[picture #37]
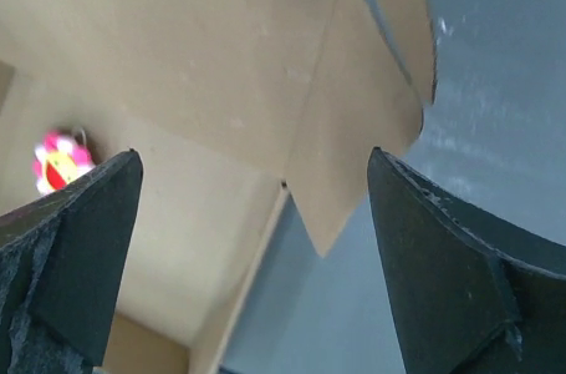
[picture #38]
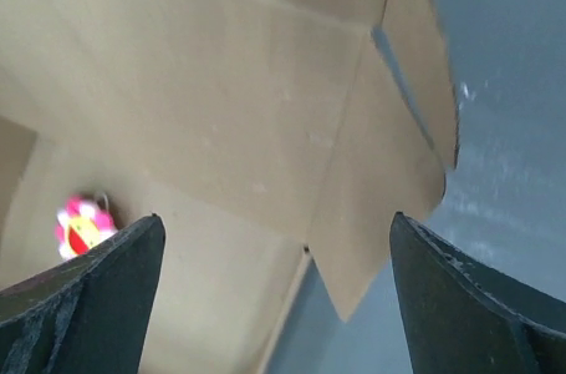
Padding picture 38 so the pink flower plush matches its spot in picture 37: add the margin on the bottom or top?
Bottom.
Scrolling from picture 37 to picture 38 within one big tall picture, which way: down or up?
Up.
